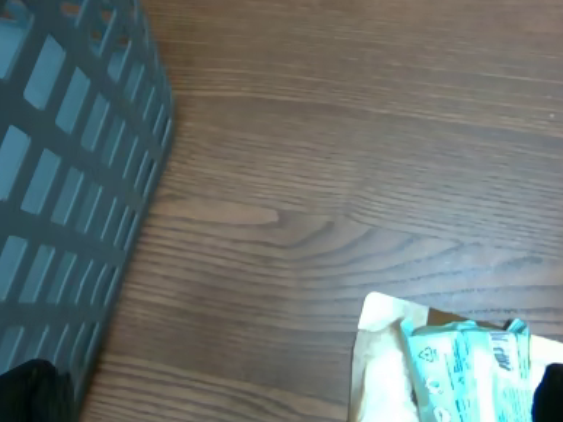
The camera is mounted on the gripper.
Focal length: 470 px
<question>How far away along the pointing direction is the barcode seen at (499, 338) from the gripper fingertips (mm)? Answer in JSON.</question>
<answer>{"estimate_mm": 161}</answer>
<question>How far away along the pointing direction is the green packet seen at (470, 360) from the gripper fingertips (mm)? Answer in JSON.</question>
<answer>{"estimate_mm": 148}</answer>
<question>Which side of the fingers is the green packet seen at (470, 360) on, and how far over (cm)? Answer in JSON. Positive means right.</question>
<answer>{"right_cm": 10.9}</answer>
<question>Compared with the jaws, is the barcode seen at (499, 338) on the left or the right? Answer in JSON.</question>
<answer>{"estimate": "right"}</answer>
